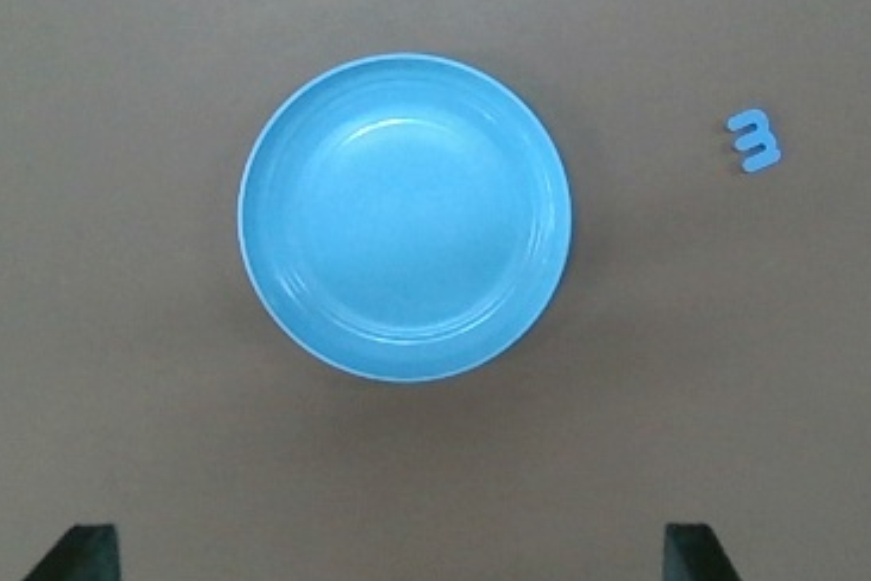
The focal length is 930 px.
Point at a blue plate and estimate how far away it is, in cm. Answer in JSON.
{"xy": [405, 198], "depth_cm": 56.5}
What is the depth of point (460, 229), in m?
0.567
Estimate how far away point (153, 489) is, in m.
0.592
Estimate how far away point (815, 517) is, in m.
0.598
